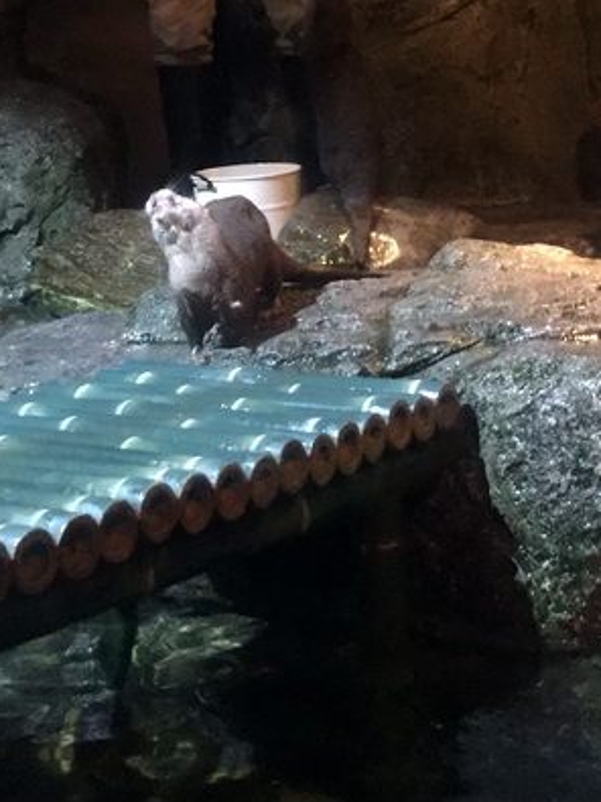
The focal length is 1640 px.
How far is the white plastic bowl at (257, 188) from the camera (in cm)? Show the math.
Edge pixels: (198, 194), (302, 194)
Real size ≈ 37.9 cm
Apparent size = 302 - 198 = 104 px
Distance from the camera = focal length · real size / apparent size = 1640 · 37.9 / 104 = 597.7 cm
